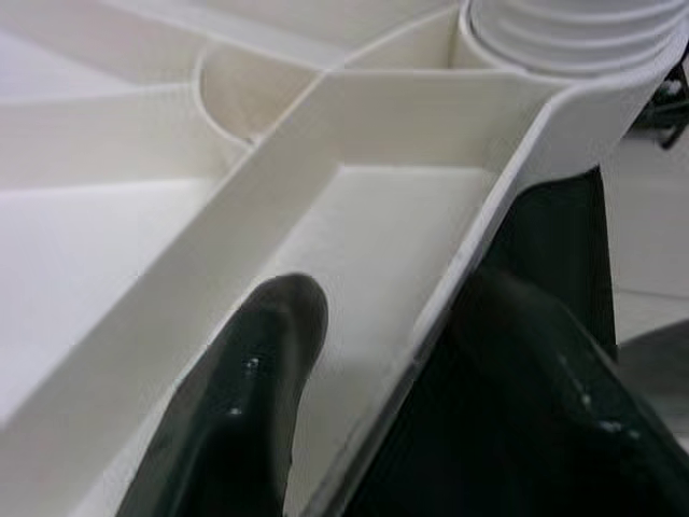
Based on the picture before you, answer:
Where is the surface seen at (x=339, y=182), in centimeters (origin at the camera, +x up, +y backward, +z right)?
(2.5, -14.6, -0.2)

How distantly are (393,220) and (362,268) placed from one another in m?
0.019

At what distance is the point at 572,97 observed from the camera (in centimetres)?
10.2

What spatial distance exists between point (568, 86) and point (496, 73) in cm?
1.8

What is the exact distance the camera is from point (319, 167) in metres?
0.144

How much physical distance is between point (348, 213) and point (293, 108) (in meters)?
0.037

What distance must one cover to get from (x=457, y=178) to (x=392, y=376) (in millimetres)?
72

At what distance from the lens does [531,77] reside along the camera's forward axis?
109mm

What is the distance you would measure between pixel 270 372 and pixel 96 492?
0.074m

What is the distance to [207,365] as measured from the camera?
65 millimetres

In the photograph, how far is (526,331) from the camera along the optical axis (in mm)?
69

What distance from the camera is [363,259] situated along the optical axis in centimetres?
12.5

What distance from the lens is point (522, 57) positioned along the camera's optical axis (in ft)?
0.348

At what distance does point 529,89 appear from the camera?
0.107 metres

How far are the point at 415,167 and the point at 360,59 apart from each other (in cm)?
3.7

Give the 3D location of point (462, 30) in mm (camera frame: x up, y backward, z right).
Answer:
(62, -118, 32)

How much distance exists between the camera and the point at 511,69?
108mm

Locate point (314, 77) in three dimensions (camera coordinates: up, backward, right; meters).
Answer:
(0.054, -0.129, -0.009)
